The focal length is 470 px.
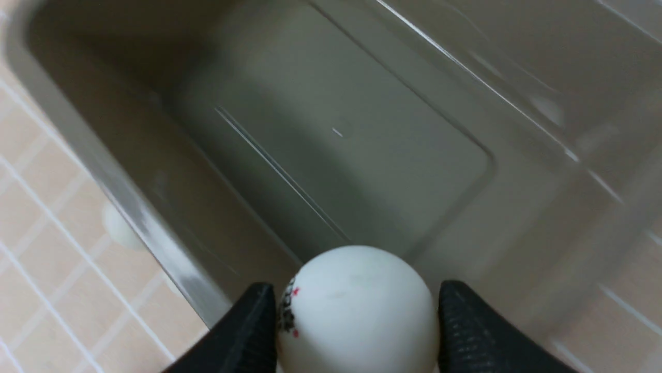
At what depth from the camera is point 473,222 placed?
10.63 inches

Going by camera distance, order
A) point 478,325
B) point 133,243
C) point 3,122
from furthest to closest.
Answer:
1. point 3,122
2. point 133,243
3. point 478,325

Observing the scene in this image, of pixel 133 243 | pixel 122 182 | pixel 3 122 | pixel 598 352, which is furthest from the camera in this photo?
pixel 3 122

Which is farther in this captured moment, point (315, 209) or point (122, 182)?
point (315, 209)

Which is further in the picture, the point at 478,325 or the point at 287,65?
the point at 287,65

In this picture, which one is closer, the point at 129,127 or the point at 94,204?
the point at 129,127

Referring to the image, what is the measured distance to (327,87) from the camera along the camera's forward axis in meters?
0.304

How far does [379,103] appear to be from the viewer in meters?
0.296

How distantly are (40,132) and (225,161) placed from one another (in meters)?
0.144

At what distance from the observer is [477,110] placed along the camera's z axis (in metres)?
0.285

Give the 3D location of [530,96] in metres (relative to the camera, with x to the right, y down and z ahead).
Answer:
(0.111, -0.058, 0.276)

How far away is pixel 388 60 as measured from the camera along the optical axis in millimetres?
302

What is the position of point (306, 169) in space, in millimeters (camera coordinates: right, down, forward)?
(-22, -16, 294)

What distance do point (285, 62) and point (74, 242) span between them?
184 mm

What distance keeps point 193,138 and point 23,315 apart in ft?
0.521

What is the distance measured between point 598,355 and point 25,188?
1.225ft

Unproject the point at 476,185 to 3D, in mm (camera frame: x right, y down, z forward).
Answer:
(79, -6, 275)

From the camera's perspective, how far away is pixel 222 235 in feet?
0.780

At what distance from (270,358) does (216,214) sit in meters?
0.157

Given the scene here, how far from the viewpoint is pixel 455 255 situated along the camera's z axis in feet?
0.877

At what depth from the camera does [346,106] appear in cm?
29.9

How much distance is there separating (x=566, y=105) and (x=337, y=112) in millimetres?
133

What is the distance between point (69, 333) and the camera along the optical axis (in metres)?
0.298
